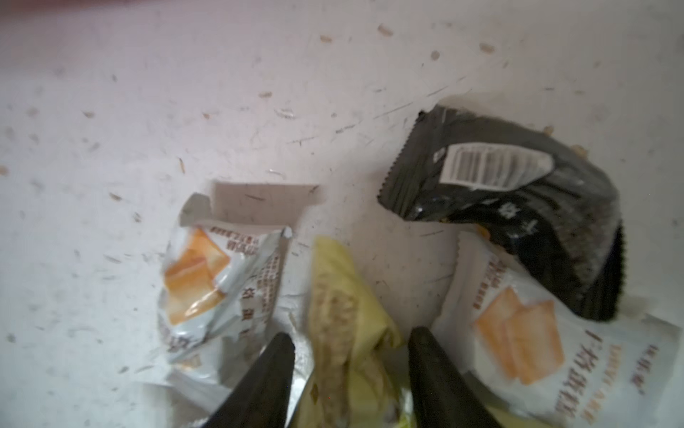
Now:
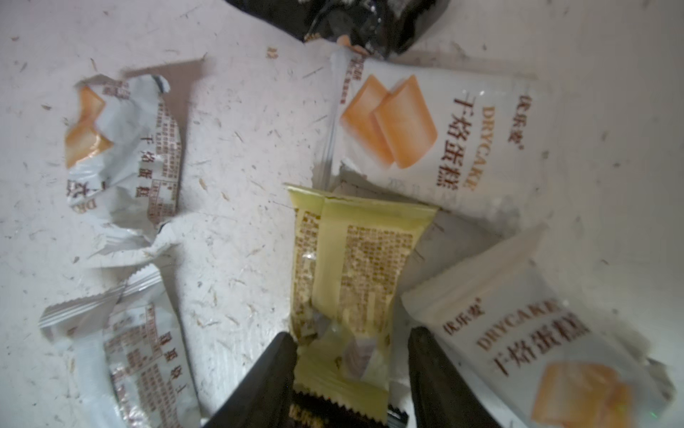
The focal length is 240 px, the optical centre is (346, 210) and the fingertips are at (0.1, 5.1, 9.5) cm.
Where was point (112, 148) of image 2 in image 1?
[224, 299]
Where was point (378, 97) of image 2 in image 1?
[511, 309]
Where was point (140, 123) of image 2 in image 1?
[253, 267]
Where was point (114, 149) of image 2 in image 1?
[225, 299]
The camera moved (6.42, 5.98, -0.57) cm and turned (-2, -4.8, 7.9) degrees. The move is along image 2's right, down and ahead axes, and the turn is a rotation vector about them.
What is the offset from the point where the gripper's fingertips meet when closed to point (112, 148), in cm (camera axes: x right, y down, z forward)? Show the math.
In image 1: (224, 299)
Lens distortion: small
Corrected for the turn = (224, 299) rotated by (2, 4.8, -7.9) degrees = (262, 300)
Shift in y = 300 - 148 = 152 px
Pixels from centre = 300 - 210 = 90 px
Depth = (focal length * move down - pixels from centre * move ahead) / shift = (240 * 5.98 - 90 * (-0.57)) / 152 = (1435.2 - (-51.3)) / 152 = 1486.5 / 152 = 9.8 cm
Right of the camera = (x - centre x) * depth / focal length = (112 - 346) * 9.8 / 240 = -9.6 cm
Down from the camera = (y - centre y) * depth / focal length = (148 - 210) * 9.8 / 240 = -2.5 cm
From the fingertips = (right, down, depth) - fingertips = (-9.6, -2.5, 9.8) - (0.1, 5.1, 9.5) = (-9.7, -7.6, 0.3) cm
Would closing now pinch that exact spot? no
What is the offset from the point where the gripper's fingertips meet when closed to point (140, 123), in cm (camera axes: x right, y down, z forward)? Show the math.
In image 1: (253, 267)
Lens distortion: small
Corrected for the turn = (253, 267) rotated by (2, 4.8, -7.9) degrees = (284, 267)
Shift in x = 284 - 140 = 144 px
Pixels from centre = 284 - 346 = -62 px
Depth = (focal length * move right - pixels from centre * move ahead) / shift = (240 * 6.42 - (-62) * (-0.57)) / 144 = (1540.8 - 35.34) / 144 = 1505.46 / 144 = 10.5 cm
Right of the camera ~ -9.1 cm
Down from the camera ~ -3.5 cm
From the fingertips = (right, down, depth) - fingertips = (-9.1, -3.5, 10.5) - (0.1, 5.1, 9.5) = (-9.2, -8.6, 1.0) cm
Would closing now pinch that exact spot? no
